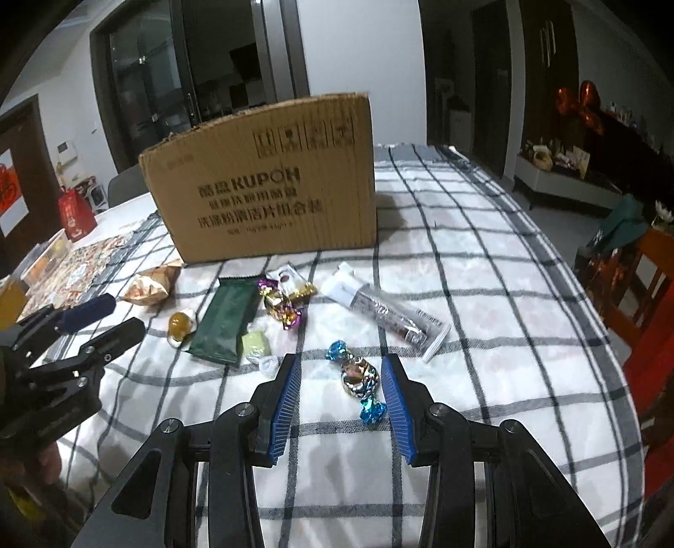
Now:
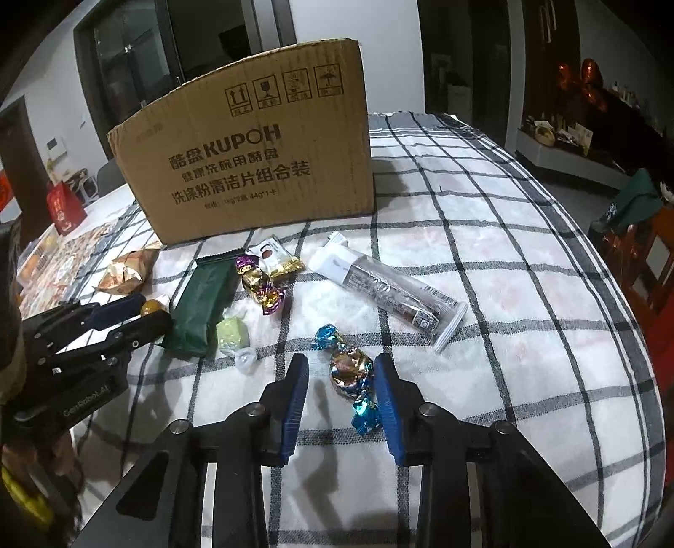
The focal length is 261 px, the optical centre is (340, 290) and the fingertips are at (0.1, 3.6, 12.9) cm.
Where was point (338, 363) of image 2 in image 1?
[348, 370]
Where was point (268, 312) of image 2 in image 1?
[287, 328]
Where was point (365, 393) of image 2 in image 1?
[370, 392]
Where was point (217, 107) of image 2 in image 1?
[246, 147]
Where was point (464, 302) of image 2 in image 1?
[448, 322]
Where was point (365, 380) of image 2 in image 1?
[370, 383]
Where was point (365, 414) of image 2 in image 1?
[370, 408]
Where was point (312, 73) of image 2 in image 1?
[329, 125]
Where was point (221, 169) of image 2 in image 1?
[246, 202]
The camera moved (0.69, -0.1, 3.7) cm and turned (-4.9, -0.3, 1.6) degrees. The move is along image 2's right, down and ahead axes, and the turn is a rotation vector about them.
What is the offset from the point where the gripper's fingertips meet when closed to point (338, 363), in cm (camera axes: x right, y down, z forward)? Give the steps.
In image 1: (348, 370)
Lens distortion: too large to triangulate
Estimated depth: about 12.2 cm
Right of the camera = (x - centre x) * depth / focal length = (338 - 340) * 12.2 / 261 = -0.1 cm
Down from the camera = (y - centre y) * depth / focal length = (363 - 290) * 12.2 / 261 = 3.4 cm
Offset = (right, down, depth) - fingertips = (-0.1, 3.4, 12.2) - (0.1, 3.6, 12.9) = (-0.2, -0.2, -0.7) cm
Is that point where the fingertips would close? yes
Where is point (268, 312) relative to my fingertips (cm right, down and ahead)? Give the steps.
In image 1: (287, 328)
Lens distortion: small
With the camera's turn undone = (287, 328) rotated by (4.9, 0.3, -1.6) degrees = (290, 307)
Shift in x = 290 - 268 = 22 px
Pixels from centre = 290 - 340 = -50 px
Depth = (focal length * move right - pixels from centre * move ahead) / shift = (261 * 0.69 - (-50) * 3.7) / 22 = (180.09 - (-185)) / 22 = 365.09 / 22 = 16.6 cm
Right of the camera: about -4.8 cm
Down from the camera: about 1.5 cm
Offset = (right, down, depth) - fingertips = (-4.8, 1.5, 16.6) - (0.1, 3.6, 12.9) = (-4.9, -2.1, 3.7) cm
Is that point where the fingertips would close? no
